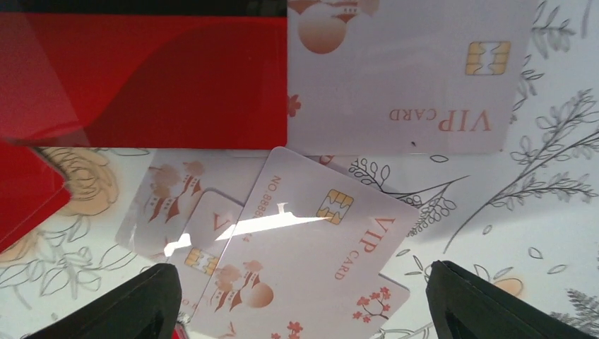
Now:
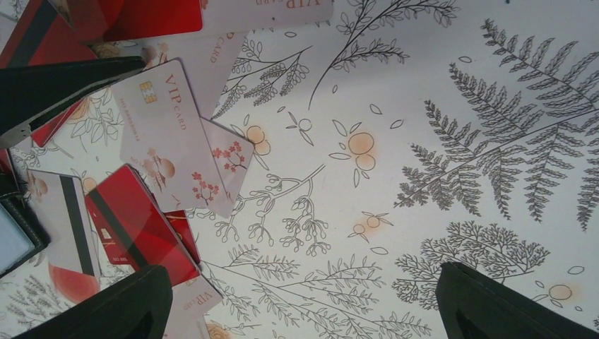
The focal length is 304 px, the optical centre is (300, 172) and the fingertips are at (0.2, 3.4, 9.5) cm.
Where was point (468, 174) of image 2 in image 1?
out of view
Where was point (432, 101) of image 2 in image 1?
out of view
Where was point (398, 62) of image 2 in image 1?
[582, 201]
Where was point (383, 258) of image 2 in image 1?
out of view
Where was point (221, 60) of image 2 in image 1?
[312, 189]
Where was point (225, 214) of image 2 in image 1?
out of view
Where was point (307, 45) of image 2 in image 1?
[462, 174]
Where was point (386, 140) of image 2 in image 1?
[538, 285]
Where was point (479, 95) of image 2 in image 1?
out of view
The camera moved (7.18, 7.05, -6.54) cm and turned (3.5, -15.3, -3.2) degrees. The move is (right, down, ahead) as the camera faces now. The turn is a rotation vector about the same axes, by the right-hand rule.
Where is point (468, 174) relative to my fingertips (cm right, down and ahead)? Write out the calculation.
Same point in image 1: out of view, so can't triangulate
Depth ≈ 14.3 cm
Right of the camera = (x − centre x) × depth / focal length = (468 − 300) × 14.3 / 304 = 7.9 cm
Down from the camera = (y − centre y) × depth / focal length = (174 − 172) × 14.3 / 304 = 0.1 cm
Offset = (right, down, depth) − fingertips = (7.9, 0.1, 14.3) − (0.2, 3.4, 9.5) = (7.7, -3.3, 4.8) cm
Would the fingertips close on that exact spot? no
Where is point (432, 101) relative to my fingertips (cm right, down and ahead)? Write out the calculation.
Same point in image 1: out of view, so can't triangulate
Depth ≈ 13.7 cm
Right of the camera = (x − centre x) × depth / focal length = (432 − 300) × 13.7 / 304 = 5.9 cm
Down from the camera = (y − centre y) × depth / focal length = (101 − 172) × 13.7 / 304 = -3.2 cm
Offset = (right, down, depth) − fingertips = (5.9, -3.2, 13.7) − (0.2, 3.4, 9.5) = (5.7, -6.6, 4.2) cm
Would the fingertips close on that exact spot? no
